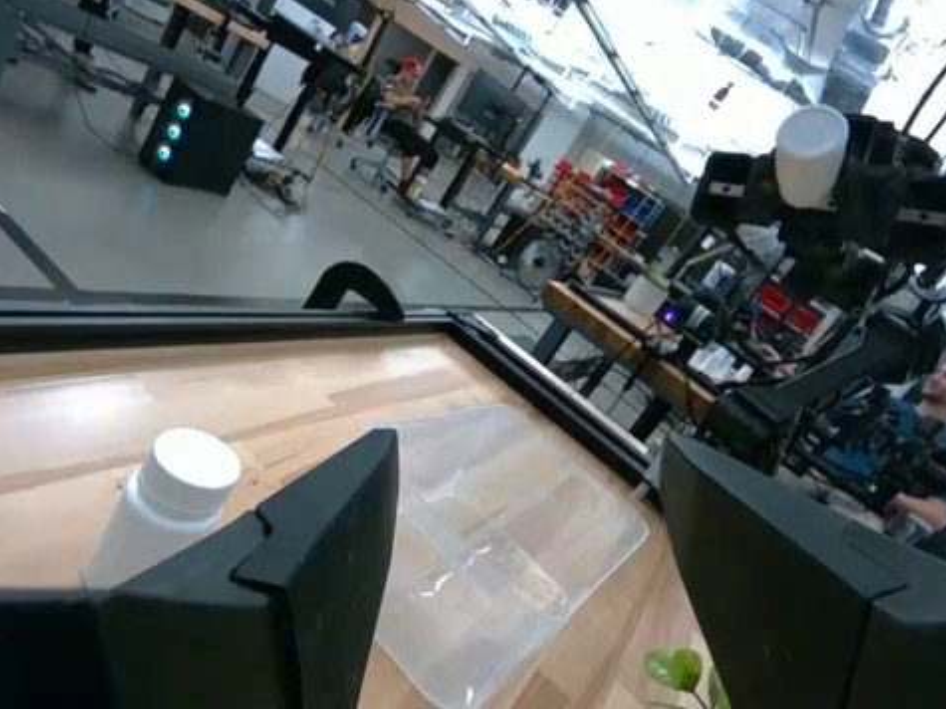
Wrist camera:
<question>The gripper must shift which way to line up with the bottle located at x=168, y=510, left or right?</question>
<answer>Should be left.</answer>
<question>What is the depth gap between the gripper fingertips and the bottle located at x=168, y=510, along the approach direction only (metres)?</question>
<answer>0.119 m in the pointing direction.</answer>
